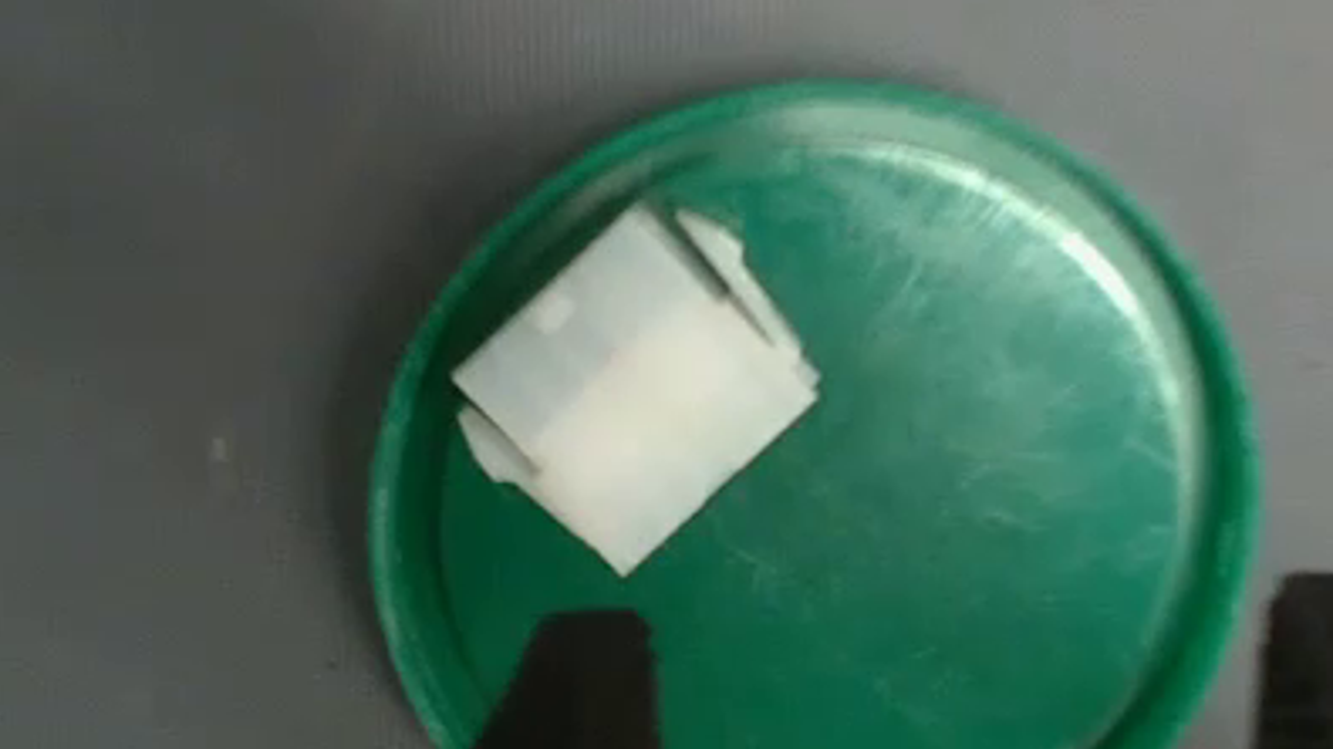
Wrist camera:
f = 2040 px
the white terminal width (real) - 1.1 inches
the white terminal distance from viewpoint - 7.4 inches
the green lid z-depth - 8.0 inches
